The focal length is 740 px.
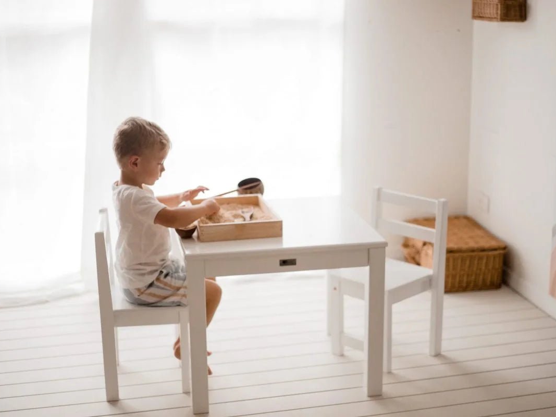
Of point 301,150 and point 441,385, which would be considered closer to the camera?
point 441,385

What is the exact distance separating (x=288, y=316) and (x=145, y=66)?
4.41 feet

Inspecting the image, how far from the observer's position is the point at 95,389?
2.70 meters

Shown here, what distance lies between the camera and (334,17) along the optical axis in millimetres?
3575

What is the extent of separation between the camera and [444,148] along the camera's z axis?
3.85 metres

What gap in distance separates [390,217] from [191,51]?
1342mm

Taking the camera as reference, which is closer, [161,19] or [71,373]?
[71,373]

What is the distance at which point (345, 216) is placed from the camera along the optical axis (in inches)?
107

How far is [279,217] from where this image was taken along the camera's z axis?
8.24 feet

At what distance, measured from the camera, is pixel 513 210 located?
3.51 metres

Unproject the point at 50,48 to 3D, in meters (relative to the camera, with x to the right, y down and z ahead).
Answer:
(-1.07, -0.75, 3.47)

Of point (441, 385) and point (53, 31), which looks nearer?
point (441, 385)

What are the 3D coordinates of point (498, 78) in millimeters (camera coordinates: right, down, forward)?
(1060, -625, 3538)

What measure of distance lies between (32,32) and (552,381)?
269cm

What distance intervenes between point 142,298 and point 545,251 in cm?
180

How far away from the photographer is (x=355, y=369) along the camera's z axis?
9.17 ft

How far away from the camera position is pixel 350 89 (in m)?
3.69

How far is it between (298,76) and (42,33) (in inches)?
48.0

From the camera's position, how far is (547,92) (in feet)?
10.3

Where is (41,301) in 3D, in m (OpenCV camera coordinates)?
(-1.13, 0.44, 3.55)

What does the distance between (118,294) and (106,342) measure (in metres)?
0.20
